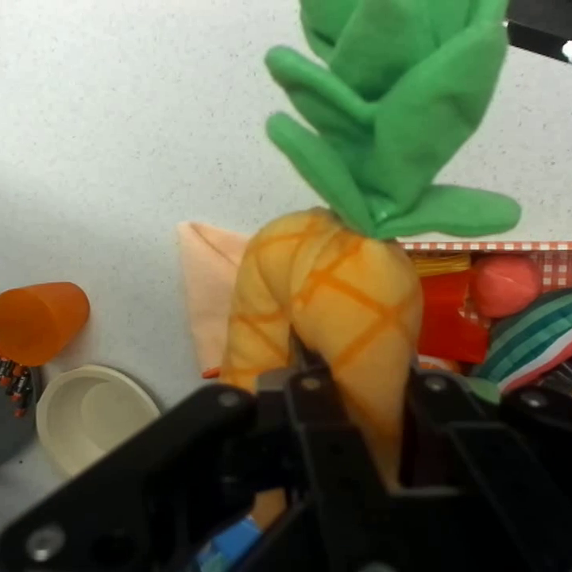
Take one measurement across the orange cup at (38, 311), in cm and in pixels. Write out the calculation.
Real size ≈ 7.3 cm
Opposite edges: (33, 285), (48, 359)
Size in pixels = √((48 − 33)² + (359 − 285)²) = 76 px
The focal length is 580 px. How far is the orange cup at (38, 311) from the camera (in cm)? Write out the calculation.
Distance from the camera = focal length × real size ÷ size in pixels = 580 × 7.3 ÷ 76 = 55.7 cm
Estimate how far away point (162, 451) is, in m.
0.103
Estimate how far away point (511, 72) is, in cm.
45.0
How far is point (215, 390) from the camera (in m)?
0.121
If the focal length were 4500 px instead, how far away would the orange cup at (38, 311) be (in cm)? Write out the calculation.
Distance from the camera = focal length × real size ÷ size in pixels = 4500 × 7.3 ÷ 76 = 432.2 cm
